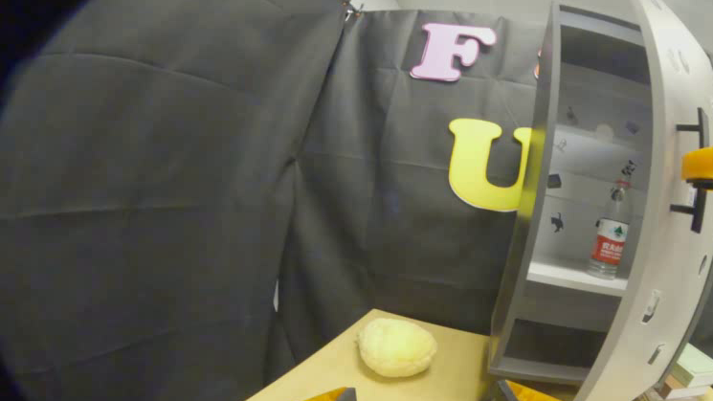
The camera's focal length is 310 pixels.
Q: Give me the difference in range between the surface at (496, 107) and the surface at (569, 52), the first being farther. In m, please. A rough figure will do.
A: Roughly 0.37 m
Q: What's the depth of the surface at (346, 191) in this frame in m? A rough figure will do.
A: Roughly 1.05 m
Q: I want to know how far the surface at (511, 83) is from the surface at (646, 392). In m, please. A rough figure will do.
A: Roughly 1.17 m
Q: how far away is the surface at (496, 107) from the surface at (309, 294)
In m, please. A rough figure will do.
A: Roughly 1.01 m
Q: I need the actual distance from the surface at (346, 191) to the surface at (398, 289), not the on-screen one. In m, please. A rough figure will do.
A: Roughly 0.41 m
